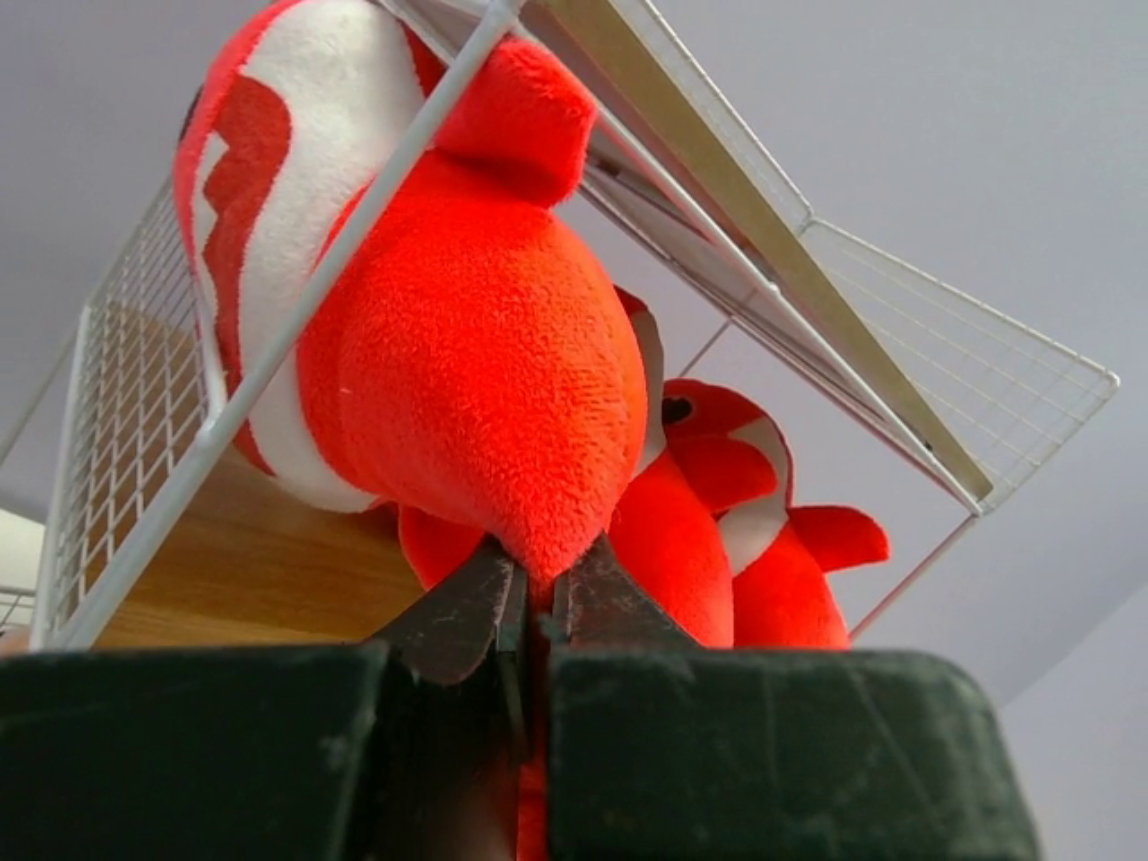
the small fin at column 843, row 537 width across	0.038 m
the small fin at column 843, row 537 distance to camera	0.317 m
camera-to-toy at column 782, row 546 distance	0.309 m
